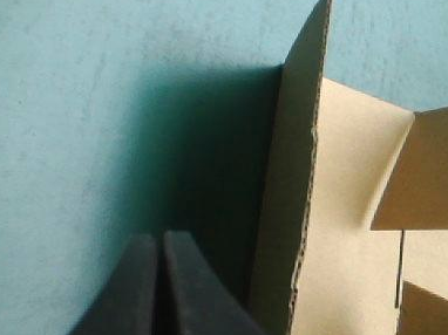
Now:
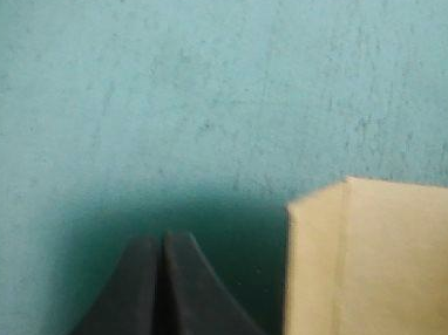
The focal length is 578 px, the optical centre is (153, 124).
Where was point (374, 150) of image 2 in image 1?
hidden
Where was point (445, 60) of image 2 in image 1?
[439, 38]
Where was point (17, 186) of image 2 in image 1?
[4, 160]
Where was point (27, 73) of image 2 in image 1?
[15, 45]
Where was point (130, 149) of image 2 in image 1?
[120, 124]
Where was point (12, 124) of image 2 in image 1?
[0, 97]
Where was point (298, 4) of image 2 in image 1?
out of view
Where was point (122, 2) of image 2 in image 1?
out of view
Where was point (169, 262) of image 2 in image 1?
on the gripper
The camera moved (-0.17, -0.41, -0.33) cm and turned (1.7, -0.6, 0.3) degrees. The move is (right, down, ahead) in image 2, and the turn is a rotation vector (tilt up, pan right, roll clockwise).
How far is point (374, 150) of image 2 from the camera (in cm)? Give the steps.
Same point in image 1: hidden, so can't triangulate
Estimated depth ≈ 36.2 cm
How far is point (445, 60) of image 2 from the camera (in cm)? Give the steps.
Same point in image 1: (439, 38)
Lens distortion: small
With the camera's turn undone = (439, 38) rotated by (-1.7, 0.6, -0.3) degrees = (445, 54)
Disparity in y = 54 - 60 = -6 px, too small to triangulate
Estimated depth ≈ 40.6 cm
